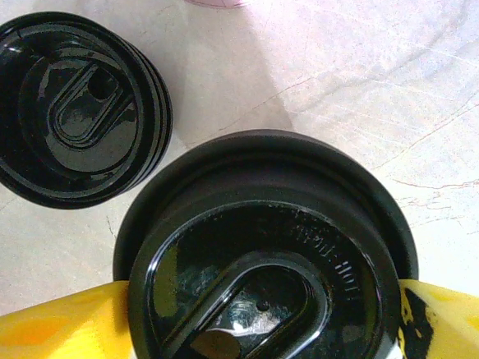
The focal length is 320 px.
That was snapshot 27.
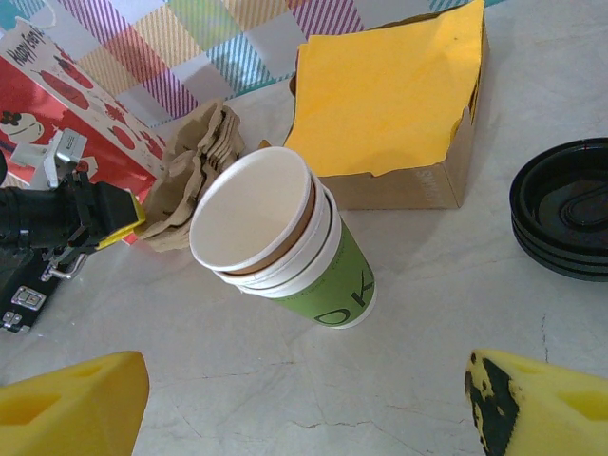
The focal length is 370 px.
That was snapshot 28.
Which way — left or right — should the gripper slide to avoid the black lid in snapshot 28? left
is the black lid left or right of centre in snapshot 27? left
